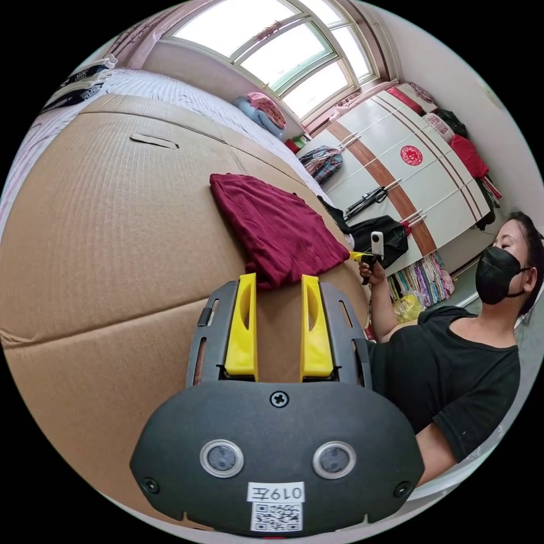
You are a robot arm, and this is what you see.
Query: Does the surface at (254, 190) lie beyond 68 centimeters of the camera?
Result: No.
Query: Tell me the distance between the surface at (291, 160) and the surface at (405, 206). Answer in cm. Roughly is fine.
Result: Roughly 210 centimeters.
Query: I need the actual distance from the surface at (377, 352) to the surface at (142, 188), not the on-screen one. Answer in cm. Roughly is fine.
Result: Roughly 74 centimeters.
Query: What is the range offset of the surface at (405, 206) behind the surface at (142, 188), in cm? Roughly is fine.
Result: Roughly 186 centimeters.
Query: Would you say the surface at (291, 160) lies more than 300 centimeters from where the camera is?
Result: No.
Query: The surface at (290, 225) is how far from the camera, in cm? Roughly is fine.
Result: Roughly 50 centimeters.
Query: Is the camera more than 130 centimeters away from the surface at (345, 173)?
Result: Yes.
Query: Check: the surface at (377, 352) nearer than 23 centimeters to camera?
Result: No.
